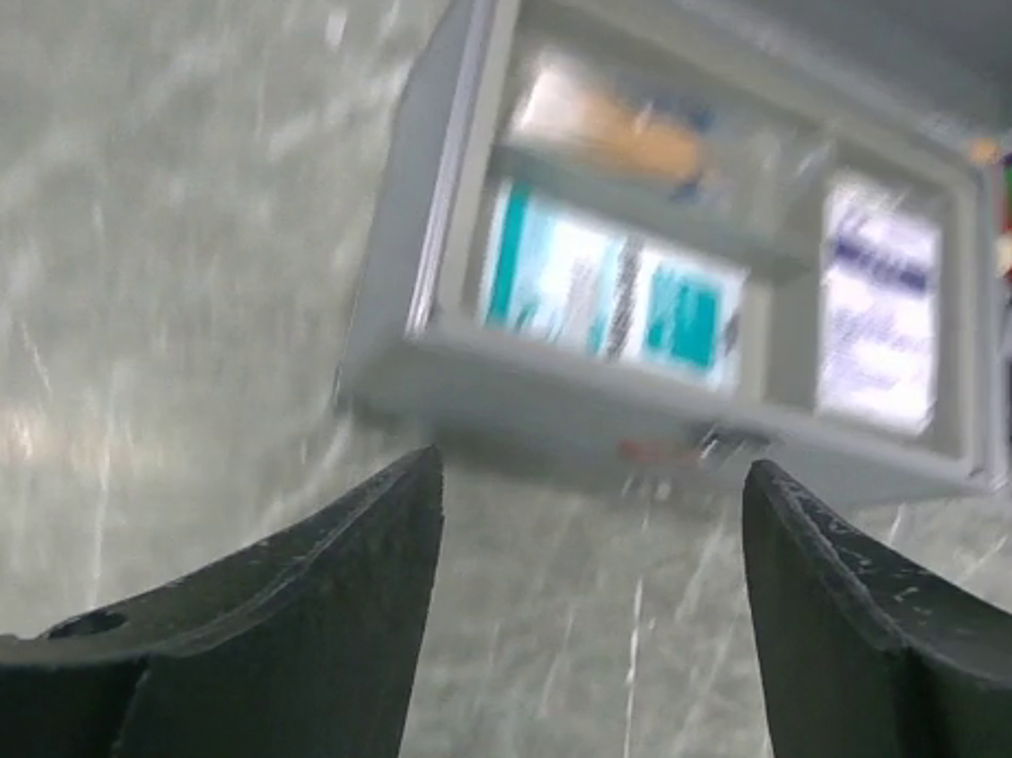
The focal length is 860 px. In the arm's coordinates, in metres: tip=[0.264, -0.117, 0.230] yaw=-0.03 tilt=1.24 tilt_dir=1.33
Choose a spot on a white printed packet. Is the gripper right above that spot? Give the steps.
White printed packet: pixel (879, 342)
Going straight down, the gripper lands at: (322, 556)
Error right in the picture ~ 0.191 m
Error up in the picture ~ 0.091 m
Picture right, in the arm's axes = (cos(yaw), sin(yaw)) = (cos(-0.03), sin(-0.03)) = (1.000, -0.030)
Picture up, in the arm's axes = (-sin(yaw), cos(yaw)) = (0.030, 1.000)
Move = error right * picture right + error up * picture up = 0.191 * (1.000, -0.030) + 0.091 * (0.030, 1.000) = (0.194, 0.085) m
New position = tip + move = (0.264, -0.117) + (0.194, 0.085) = (0.458, -0.032) m
Distance to move = sqrt(0.194**2 + 0.085**2) = 0.212 m
Lined up (within 0.02 m)? 0.212 >= 0.02, so no
